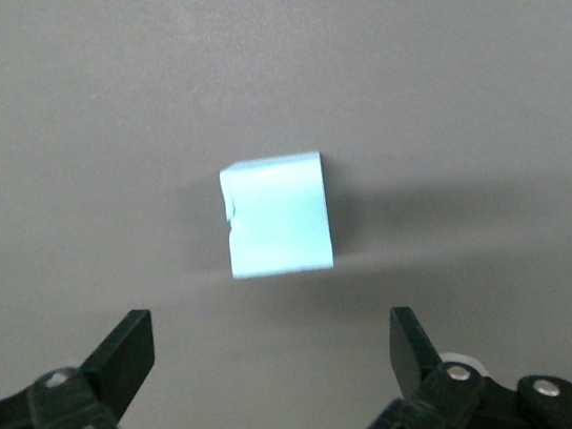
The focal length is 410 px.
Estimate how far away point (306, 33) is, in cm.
27.2
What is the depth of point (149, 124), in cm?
28.4
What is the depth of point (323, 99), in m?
0.278
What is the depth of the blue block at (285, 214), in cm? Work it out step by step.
Real span ≈ 5.9 cm
Edge pixels: (229, 221), (326, 209)
Span in pixels = √((326 − 229)² + (221 − 209)²) = 98 px
Depth = focal length × real span ÷ span in pixels = 410 × 5.9 ÷ 98 = 24.7 cm
